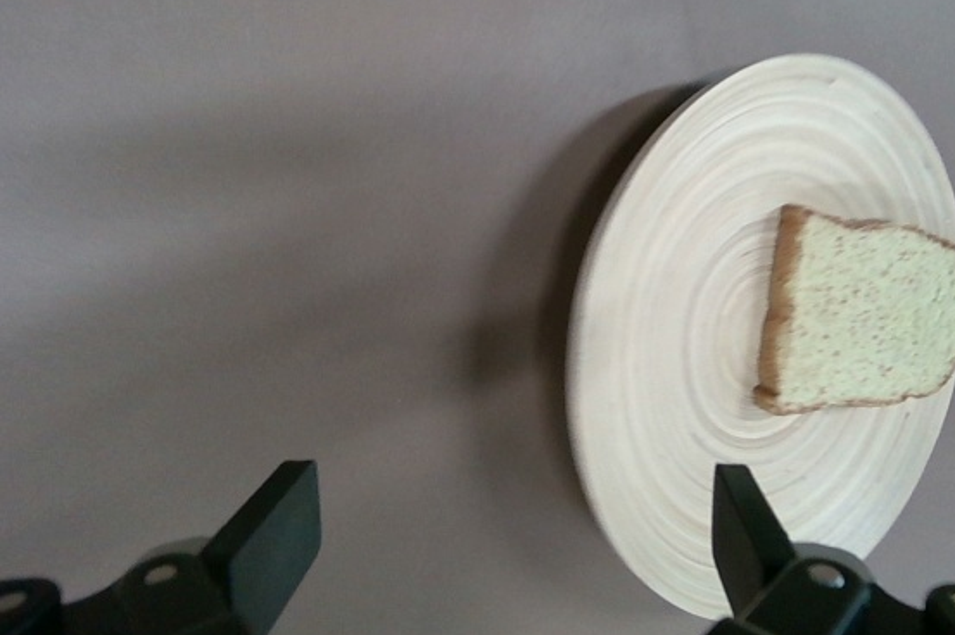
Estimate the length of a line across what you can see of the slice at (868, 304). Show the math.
True size: about 11.0 cm
Endpoints: (854, 403), (881, 221)
Size in the image = sqrt((881 - 854)^2 + (403 - 221)^2) = 184 px
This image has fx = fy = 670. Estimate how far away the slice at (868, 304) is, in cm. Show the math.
Distance from the camera = focal length * true size / size in the image = 670 * 11.0 / 184 = 40.1 cm
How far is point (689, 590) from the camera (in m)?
0.346
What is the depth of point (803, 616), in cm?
9.5
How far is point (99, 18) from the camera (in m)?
0.226
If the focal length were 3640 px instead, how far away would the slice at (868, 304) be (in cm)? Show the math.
Distance from the camera = focal length * true size / size in the image = 3640 * 11.0 / 184 = 217.6 cm
